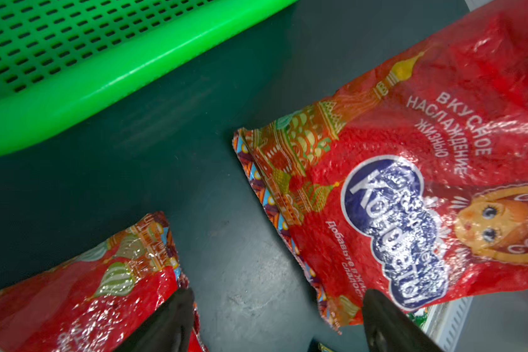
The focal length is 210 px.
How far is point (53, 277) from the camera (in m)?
0.126
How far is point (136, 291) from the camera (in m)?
0.139
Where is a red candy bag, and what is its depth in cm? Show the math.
Location: (438, 168)
Endpoints: (405, 52), (449, 301)
Span in the image = sqrt((449 - 405)^2 + (301 - 52)^2) = 253 px
Actual span ≈ 17.9 cm
Distance = focal length * actual span / span in the image = 210 * 17.9 / 253 = 14.9 cm
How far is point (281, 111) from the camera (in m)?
0.229
